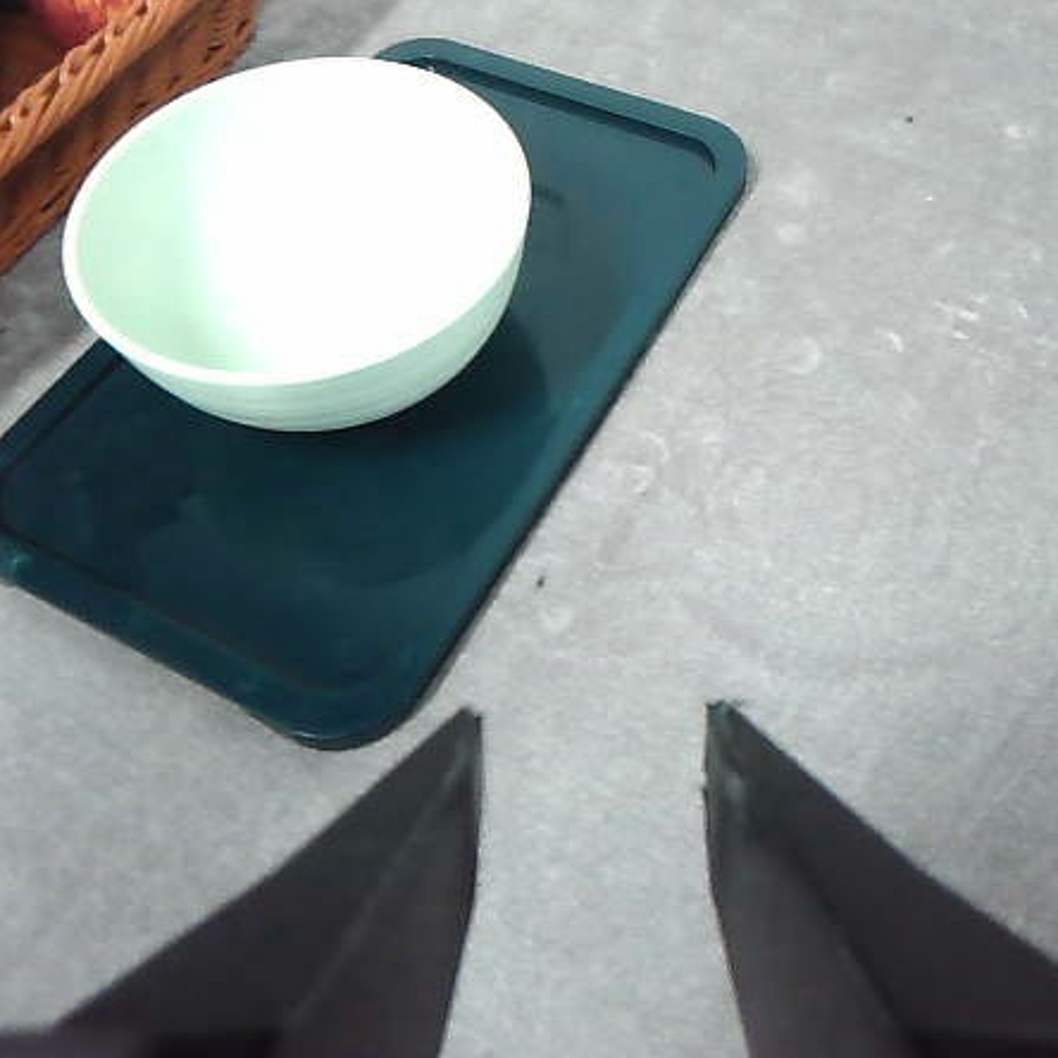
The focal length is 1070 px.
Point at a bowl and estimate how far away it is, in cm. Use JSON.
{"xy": [291, 246], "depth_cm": 36.1}
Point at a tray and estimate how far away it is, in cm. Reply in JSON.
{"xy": [308, 575], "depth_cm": 31.3}
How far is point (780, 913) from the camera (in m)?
0.089
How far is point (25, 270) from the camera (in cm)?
38.8
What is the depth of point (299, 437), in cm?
34.0
